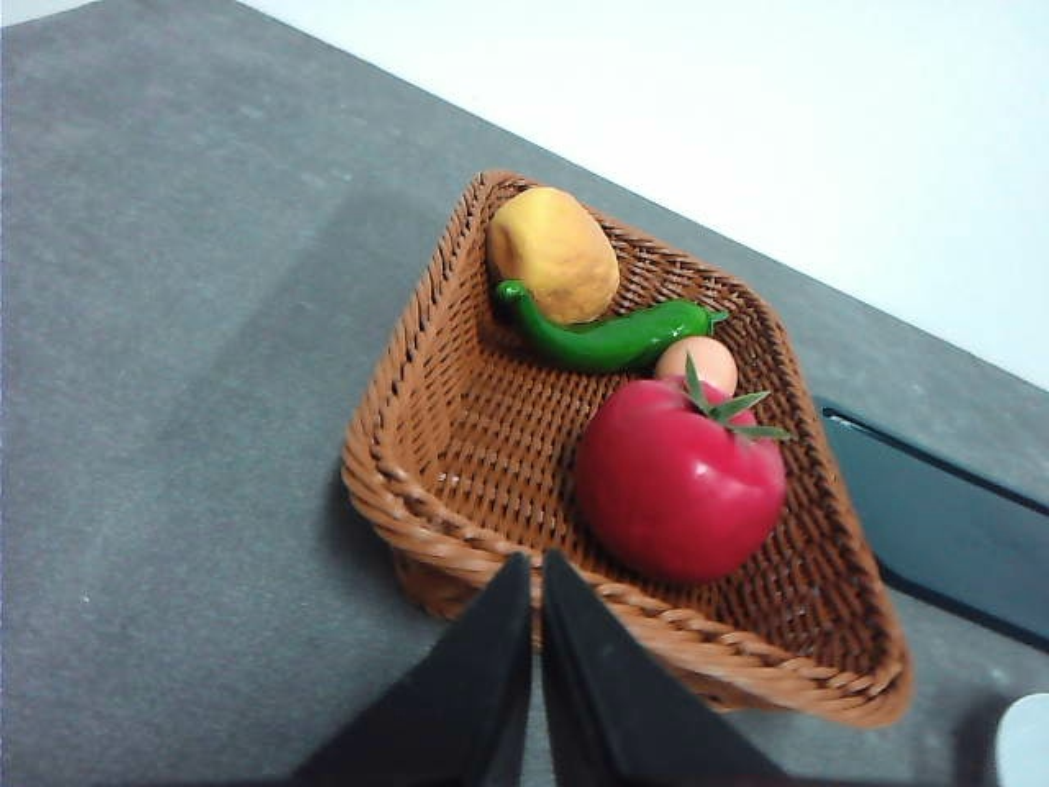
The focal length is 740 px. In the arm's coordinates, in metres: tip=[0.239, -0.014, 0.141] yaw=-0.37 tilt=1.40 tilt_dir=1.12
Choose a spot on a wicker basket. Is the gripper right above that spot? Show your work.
Wicker basket: pixel (464, 430)
Where the gripper would land: below the image
Error right in the image ≈ 0.009 m
Error up in the image ≈ 0.175 m
Image right, in the arm's axes = (cos(yaw), sin(yaw)) = (cos(-0.37), sin(-0.37)) = (0.932, -0.362)
Image up, in the arm's axes = (-sin(yaw), cos(yaw)) = (0.362, 0.932)
Move = error right * image right + error up * image up = 0.009 * (0.932, -0.362) + 0.175 * (0.362, 0.932) = (0.072, 0.160) m
Target = tip + move = (0.239, -0.014) + (0.072, 0.160) = (0.311, 0.146) m
Length of the move = sqrt(0.072^2 + 0.160^2) = 0.175 m
Lined up (within 0.02 m)? 0.175 >= 0.02, so no
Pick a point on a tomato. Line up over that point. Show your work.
Tomato: pixel (682, 492)
Where the gripper would land: below the image
Error right in the image ≈ 0.074 m
Error up in the image ≈ 0.108 m
Image right, in the arm's axes = (cos(yaw), sin(yaw)) = (cos(-0.37), sin(-0.37)) = (0.932, -0.362)
Image up, in the arm's axes = (-sin(yaw), cos(yaw)) = (0.362, 0.932)
Move = error right * image right + error up * image up = 0.074 * (0.932, -0.362) + 0.108 * (0.362, 0.932) = (0.108, 0.074) m
Target = tip + move = (0.239, -0.014) + (0.108, 0.074) = (0.347, 0.060) m
Length of the move = sqrt(0.108^2 + 0.074^2) = 0.131 m
Lined up before the move (within 0.02 m)? 0.131 >= 0.02, so no
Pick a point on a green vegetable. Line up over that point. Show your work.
Green vegetable: pixel (625, 343)
Where the gripper would land: below the image
Error right in the image ≈ 0.081 m
Error up in the image ≈ 0.260 m
Image right, in the arm's axes = (cos(yaw), sin(yaw)) = (cos(-0.37), sin(-0.37)) = (0.932, -0.362)
Image up, in the arm's axes = (-sin(yaw), cos(yaw)) = (0.362, 0.932)
Move = error right * image right + error up * image up = 0.081 * (0.932, -0.362) + 0.260 * (0.362, 0.932) = (0.170, 0.213) m
Target = tip + move = (0.239, -0.014) + (0.170, 0.213) = (0.409, 0.199) m
Length of the move = sqrt(0.170^2 + 0.213^2) = 0.273 m
Lined up before the move (within 0.02 m)? 0.273 >= 0.02, so no
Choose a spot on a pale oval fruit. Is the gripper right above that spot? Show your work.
Pale oval fruit: pixel (548, 245)
Where the gripper would land: below the image
Error right in the image ≈ 0.019 m
Error up in the image ≈ 0.244 m
Image right, in the arm's axes = (cos(yaw), sin(yaw)) = (cos(-0.37), sin(-0.37)) = (0.932, -0.362)
Image up, in the arm's axes = (-sin(yaw), cos(yaw)) = (0.362, 0.932)
Move = error right * image right + error up * image up = 0.019 * (0.932, -0.362) + 0.244 * (0.362, 0.932) = (0.106, 0.221) m
Target = tip + move = (0.239, -0.014) + (0.106, 0.221) = (0.345, 0.207) m
Length of the move = sqrt(0.106^2 + 0.221^2) = 0.245 m
Lined up (within 0.02 m)? 0.245 >= 0.02, so no
